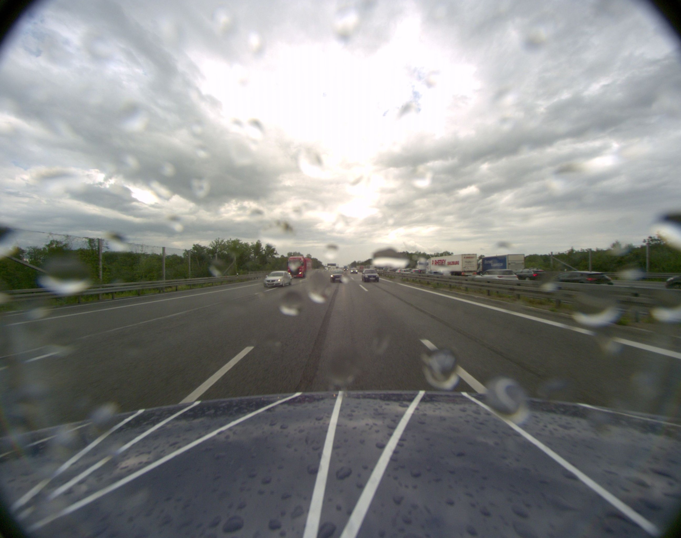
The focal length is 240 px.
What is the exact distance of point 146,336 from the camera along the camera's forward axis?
6350 mm

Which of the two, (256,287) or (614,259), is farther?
(614,259)

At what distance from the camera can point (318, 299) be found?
1274 centimetres

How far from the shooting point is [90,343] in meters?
5.78

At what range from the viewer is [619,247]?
33.5m

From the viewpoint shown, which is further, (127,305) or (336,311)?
(127,305)

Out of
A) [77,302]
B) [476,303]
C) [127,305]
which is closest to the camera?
[476,303]

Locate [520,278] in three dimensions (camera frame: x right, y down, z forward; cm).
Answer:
(1461, 53, 1959)

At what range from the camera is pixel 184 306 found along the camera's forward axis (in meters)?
11.4

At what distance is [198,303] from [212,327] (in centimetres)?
690

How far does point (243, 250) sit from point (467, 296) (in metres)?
78.0

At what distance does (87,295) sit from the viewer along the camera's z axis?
46.2 feet

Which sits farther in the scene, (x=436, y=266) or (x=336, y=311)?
(x=436, y=266)

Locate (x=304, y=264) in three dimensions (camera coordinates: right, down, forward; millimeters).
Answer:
(-6522, -1180, 41708)

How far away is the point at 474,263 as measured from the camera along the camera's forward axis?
128 ft

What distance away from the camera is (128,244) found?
1908cm

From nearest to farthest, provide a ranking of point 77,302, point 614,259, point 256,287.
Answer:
point 77,302 → point 256,287 → point 614,259

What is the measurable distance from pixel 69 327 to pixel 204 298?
733cm

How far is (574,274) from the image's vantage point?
3240cm

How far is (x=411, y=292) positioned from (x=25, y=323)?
16.7m

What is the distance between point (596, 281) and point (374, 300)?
1590cm

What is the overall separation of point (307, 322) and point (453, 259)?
41.1 m

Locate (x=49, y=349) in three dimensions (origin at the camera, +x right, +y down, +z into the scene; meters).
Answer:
(-6.61, 1.76, 5.41)
